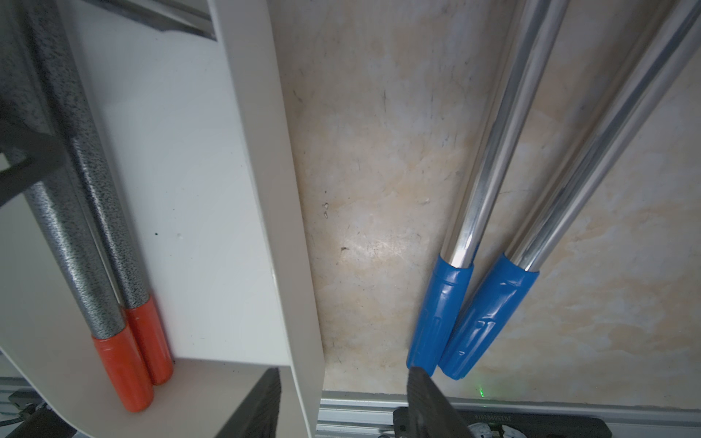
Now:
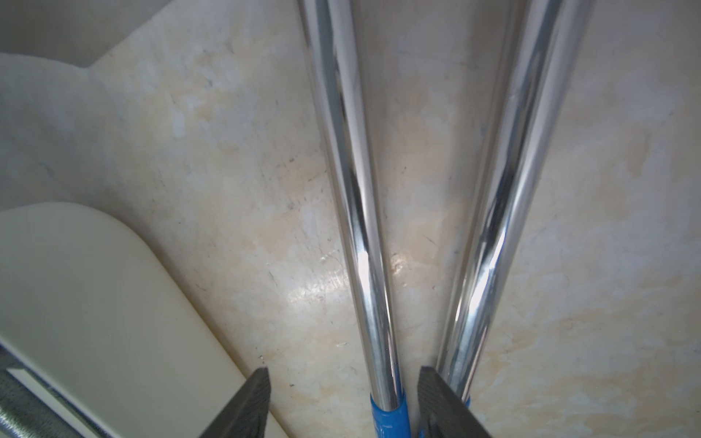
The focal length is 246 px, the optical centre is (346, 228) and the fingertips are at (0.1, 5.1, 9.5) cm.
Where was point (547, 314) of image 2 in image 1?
[631, 201]
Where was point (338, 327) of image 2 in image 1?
[427, 178]
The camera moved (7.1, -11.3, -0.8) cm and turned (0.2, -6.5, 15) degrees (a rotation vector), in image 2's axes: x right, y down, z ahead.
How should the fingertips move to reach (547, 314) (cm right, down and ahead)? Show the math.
In image 1: (631, 201)
Lens distortion: small
With the camera's turn undone = (631, 201) rotated by (-0.2, 6.5, -15) degrees = (685, 110)
Shift in y = 110 - 314 = -204 px
Pixels from centre = 110 - 228 = -118 px
Depth = (focal length · move down - pixels from centre · move ahead) / shift = (246 · (-11.3) - (-118) · (-0.8)) / (-204) = (-2779.8 - 94.4) / (-204) = -2874.2 / (-204) = 14.1 cm
Right of the camera ≈ 11.6 cm
Down from the camera ≈ 4.6 cm
Offset = (right, down, depth) - fingertips = (11.6, 4.6, 14.1) - (0.1, 5.1, 9.5) = (11.5, -0.5, 4.6) cm
If I closed now, would that point be between the fingertips? no
